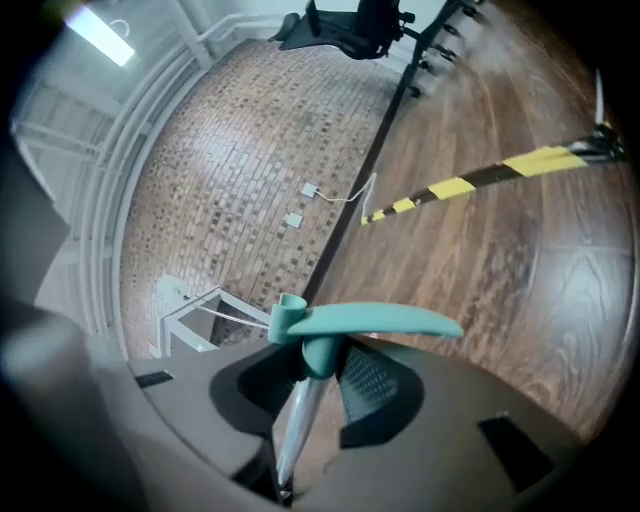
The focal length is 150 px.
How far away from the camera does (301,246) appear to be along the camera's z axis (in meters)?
1.101

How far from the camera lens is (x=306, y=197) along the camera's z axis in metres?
1.066

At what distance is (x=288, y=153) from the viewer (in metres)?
1.024

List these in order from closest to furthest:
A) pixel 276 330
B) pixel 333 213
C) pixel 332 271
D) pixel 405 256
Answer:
pixel 276 330
pixel 405 256
pixel 332 271
pixel 333 213

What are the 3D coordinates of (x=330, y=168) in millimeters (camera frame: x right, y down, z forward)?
(81, -663, 1050)

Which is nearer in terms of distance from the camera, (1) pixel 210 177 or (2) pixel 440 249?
(2) pixel 440 249

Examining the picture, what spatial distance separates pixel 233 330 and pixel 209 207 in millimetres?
1065

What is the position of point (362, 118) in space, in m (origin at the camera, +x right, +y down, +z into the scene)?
(0.368, -1.184, 1.005)

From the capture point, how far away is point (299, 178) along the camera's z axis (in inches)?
41.31

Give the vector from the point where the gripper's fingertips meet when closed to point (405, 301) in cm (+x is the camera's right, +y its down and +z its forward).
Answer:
(15.8, 2.8, 13.2)

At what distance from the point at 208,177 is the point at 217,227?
0.448 metres

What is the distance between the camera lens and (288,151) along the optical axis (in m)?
1.022

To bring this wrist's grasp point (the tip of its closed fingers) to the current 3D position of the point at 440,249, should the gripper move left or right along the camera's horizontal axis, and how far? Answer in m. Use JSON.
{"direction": "right", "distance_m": 0.203}

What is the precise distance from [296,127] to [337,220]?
2.799 ft

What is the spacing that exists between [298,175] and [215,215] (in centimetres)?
73.2

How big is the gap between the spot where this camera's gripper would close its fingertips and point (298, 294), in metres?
1.068

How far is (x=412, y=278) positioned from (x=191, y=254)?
1.509 meters

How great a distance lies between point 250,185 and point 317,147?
599mm

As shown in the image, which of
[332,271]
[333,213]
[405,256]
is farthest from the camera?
[333,213]

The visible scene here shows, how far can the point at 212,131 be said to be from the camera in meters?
0.954

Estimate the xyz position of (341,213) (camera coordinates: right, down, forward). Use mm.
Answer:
(160, -310, 1082)

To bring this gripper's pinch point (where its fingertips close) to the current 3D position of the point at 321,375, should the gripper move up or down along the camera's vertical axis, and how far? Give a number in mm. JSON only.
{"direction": "down", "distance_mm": 18}

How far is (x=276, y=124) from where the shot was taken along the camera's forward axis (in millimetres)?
988

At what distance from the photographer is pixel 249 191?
41.01 inches

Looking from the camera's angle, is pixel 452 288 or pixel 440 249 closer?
pixel 452 288

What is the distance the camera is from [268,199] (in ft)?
3.463

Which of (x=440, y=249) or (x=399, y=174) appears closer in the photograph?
(x=440, y=249)
